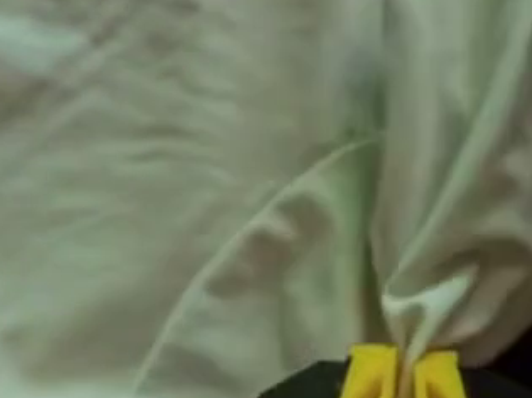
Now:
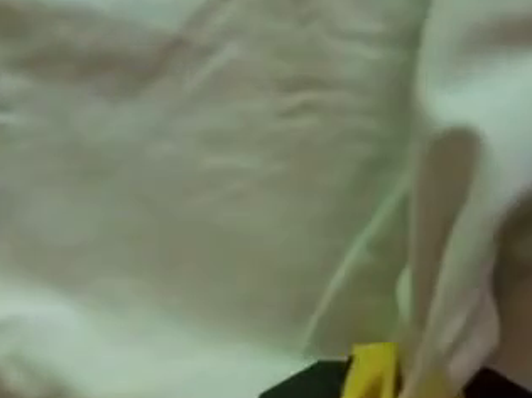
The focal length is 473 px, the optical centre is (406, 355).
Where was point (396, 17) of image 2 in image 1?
[245, 77]
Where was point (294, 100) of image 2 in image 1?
[143, 146]
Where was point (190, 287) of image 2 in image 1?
[30, 324]
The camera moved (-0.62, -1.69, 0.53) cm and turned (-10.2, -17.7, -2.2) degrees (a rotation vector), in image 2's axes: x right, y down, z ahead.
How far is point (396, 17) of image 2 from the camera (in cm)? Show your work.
Same point in image 1: (245, 77)
Lens distortion: too large to triangulate
Depth ≈ 13.6 cm
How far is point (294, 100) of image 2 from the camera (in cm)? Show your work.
Same point in image 1: (143, 146)
Lens distortion: too large to triangulate
Depth ≈ 14.0 cm
